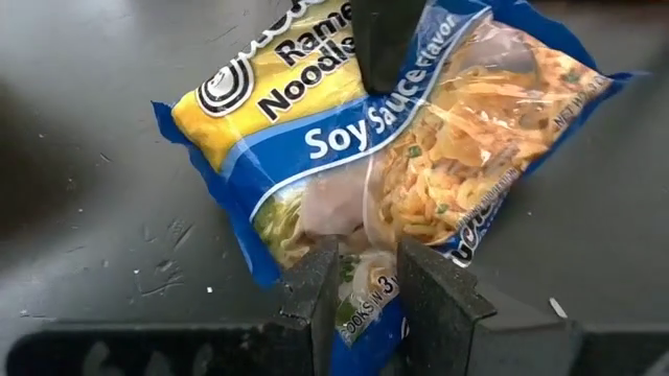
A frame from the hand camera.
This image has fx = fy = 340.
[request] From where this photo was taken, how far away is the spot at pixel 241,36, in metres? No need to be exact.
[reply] 0.21 metres, roughly.
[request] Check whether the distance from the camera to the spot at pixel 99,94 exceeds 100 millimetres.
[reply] yes
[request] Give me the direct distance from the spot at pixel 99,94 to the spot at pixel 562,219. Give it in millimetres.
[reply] Around 232 millimetres.
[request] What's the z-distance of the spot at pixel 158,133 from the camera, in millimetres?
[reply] That's 164 millimetres.
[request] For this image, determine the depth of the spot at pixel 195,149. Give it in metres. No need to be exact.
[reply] Around 0.11 metres.
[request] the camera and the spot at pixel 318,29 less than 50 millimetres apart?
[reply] no
